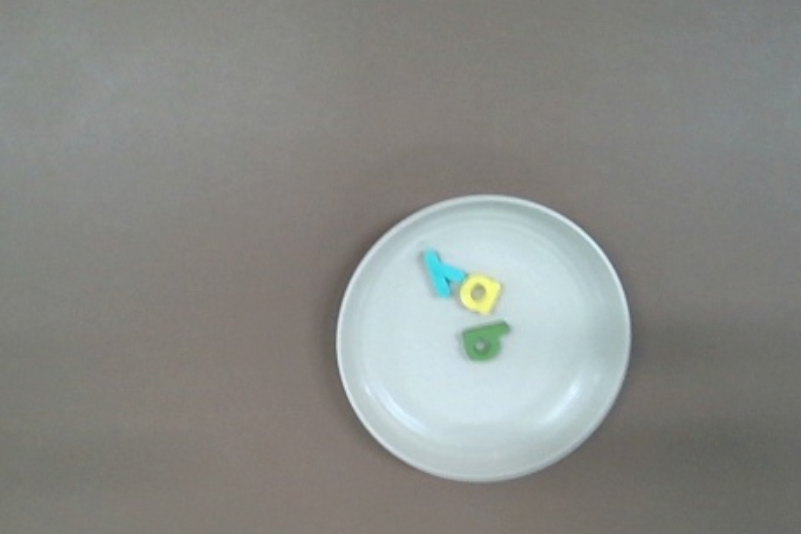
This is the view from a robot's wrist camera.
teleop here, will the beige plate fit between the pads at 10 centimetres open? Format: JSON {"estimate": false}
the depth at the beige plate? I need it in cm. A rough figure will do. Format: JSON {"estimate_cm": 49}
